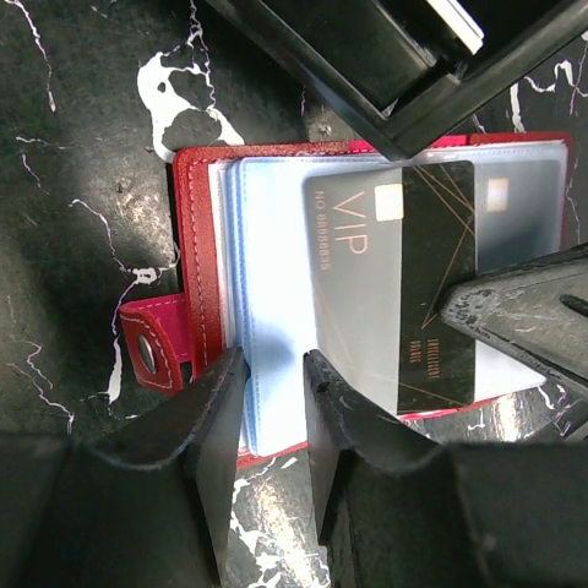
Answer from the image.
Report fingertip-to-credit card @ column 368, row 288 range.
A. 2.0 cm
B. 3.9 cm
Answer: B.
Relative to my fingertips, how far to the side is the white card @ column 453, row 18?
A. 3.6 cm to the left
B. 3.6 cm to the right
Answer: B.
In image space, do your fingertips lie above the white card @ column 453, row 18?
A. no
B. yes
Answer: A.
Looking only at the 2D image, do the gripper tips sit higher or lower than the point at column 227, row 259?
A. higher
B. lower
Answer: B.
